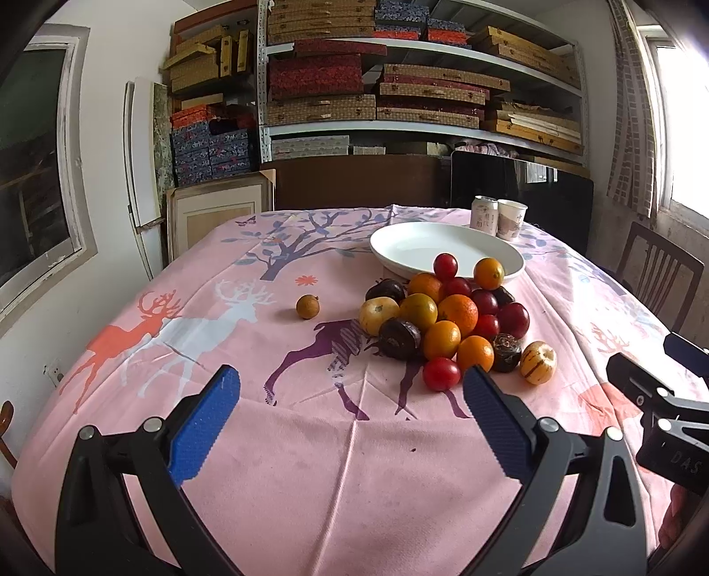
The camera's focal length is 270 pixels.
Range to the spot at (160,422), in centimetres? 6.2 centimetres
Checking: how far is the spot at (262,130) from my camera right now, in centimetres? 113.3 centimetres
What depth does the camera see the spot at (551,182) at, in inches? 41.9 inches
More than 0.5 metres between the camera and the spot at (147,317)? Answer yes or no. no
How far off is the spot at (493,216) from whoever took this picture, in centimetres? 51.4 centimetres
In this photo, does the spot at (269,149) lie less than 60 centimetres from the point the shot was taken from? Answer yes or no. no
